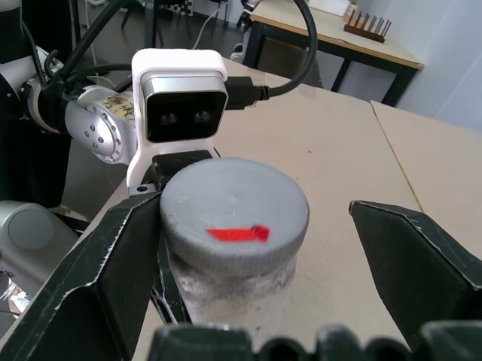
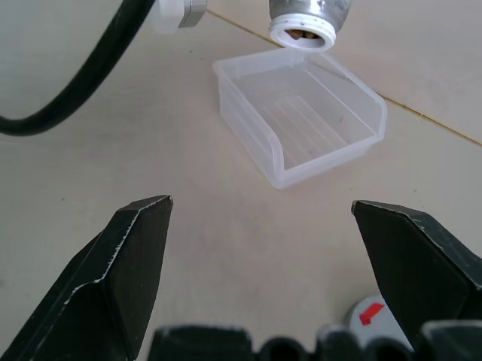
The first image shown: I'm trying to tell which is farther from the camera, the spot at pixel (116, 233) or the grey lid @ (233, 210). the grey lid @ (233, 210)
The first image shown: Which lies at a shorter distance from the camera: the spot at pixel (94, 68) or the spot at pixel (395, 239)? The spot at pixel (395, 239) is closer to the camera.
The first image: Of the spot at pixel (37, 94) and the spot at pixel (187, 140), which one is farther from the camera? That would be the spot at pixel (37, 94).
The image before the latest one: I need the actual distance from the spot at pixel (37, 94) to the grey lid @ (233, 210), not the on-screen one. About 10.5 inches, straight-line.
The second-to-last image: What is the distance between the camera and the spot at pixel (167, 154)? That's 7.3 inches.
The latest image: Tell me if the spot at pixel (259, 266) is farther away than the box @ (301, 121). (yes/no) No
